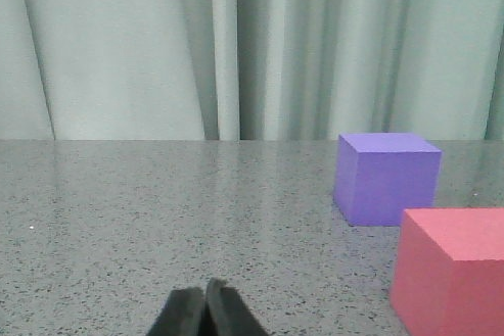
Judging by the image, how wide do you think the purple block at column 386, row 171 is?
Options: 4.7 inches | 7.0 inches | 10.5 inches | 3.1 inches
3.1 inches

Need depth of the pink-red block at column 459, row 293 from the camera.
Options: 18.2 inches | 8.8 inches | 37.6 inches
8.8 inches

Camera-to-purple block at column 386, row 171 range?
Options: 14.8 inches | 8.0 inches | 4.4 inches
14.8 inches

